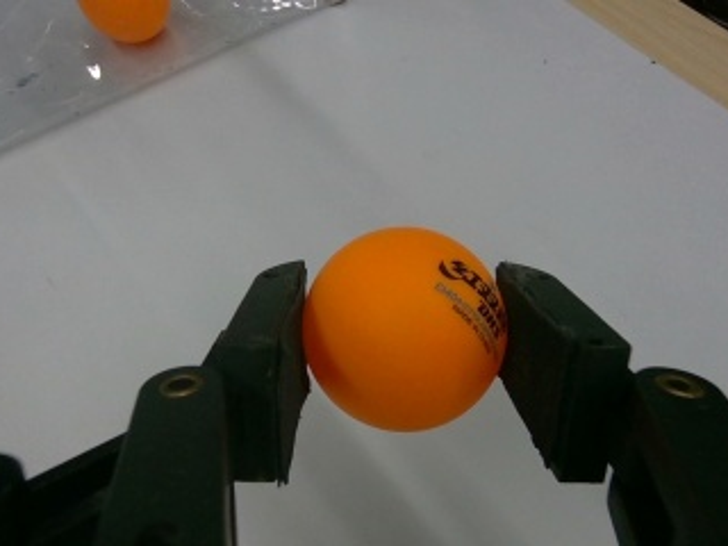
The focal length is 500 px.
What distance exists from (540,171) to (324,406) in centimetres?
14.0

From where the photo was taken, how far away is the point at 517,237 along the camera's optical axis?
0.203 meters

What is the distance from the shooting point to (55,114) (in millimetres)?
217

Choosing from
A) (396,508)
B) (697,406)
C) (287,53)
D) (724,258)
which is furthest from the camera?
(287,53)

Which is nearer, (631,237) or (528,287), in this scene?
(528,287)

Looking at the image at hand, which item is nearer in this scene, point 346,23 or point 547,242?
point 547,242

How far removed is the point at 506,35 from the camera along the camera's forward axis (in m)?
0.263

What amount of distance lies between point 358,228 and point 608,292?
0.102m

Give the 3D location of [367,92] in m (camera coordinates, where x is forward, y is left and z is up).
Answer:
(0.237, -0.002, 0.087)

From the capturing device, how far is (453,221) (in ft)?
0.673

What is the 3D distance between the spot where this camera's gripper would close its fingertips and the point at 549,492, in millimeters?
95

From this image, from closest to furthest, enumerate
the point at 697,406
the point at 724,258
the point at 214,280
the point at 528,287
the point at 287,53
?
the point at 697,406
the point at 528,287
the point at 214,280
the point at 724,258
the point at 287,53

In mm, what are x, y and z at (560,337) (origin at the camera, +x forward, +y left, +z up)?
(73, -29, -10)

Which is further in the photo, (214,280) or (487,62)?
(487,62)

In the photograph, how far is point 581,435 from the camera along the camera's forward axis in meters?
0.073

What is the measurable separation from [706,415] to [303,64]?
229mm

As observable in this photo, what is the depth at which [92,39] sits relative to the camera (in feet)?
0.790

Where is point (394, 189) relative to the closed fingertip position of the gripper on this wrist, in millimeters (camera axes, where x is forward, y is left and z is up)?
(98, -5, 42)

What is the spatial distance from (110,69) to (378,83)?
0.420 ft

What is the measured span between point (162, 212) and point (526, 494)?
0.169 m

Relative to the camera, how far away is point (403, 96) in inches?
9.32

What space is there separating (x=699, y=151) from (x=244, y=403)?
25.1cm

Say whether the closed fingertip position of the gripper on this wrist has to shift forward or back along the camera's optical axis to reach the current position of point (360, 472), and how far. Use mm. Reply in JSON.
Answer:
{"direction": "forward", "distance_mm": 46}

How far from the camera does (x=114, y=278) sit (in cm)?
18.3

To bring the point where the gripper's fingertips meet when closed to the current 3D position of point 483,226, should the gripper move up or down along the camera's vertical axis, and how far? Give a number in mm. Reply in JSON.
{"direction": "up", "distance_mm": 26}

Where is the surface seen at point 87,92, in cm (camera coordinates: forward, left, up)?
(22.5, 12.7, 8.3)

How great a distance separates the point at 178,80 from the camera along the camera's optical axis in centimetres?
23.3
